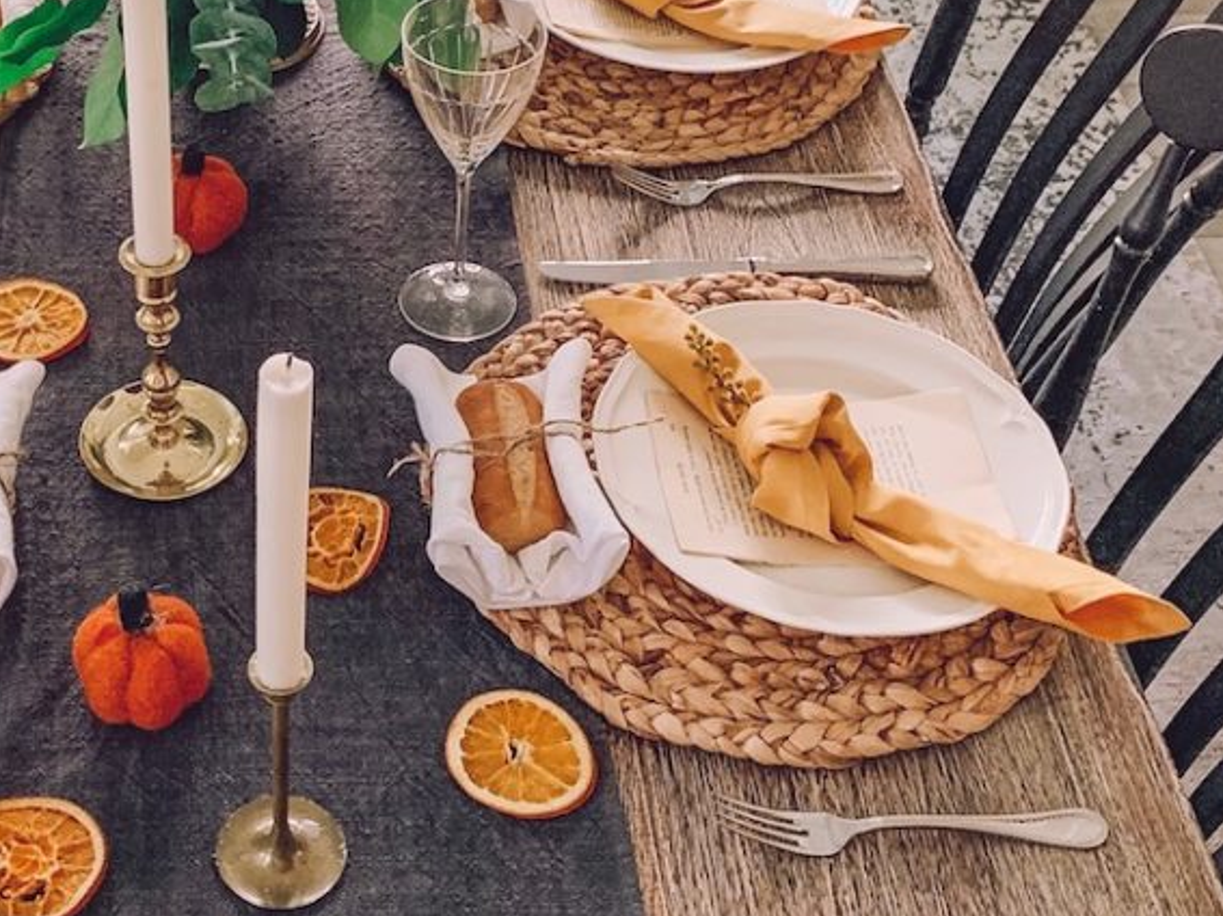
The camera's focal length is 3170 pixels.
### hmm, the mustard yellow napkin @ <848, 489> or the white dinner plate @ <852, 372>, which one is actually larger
The mustard yellow napkin.

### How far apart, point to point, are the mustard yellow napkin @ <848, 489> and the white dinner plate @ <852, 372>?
0.4 ft.

